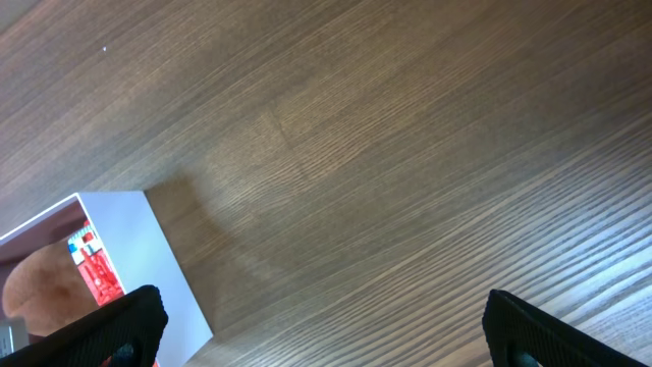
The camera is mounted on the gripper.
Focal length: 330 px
The lateral shift required before the jaws line up with the brown plush at (48, 299) is 27.0 cm to the left.
For the fingertips to be even with the brown plush at (48, 299), the arm must advance 17.0 cm.
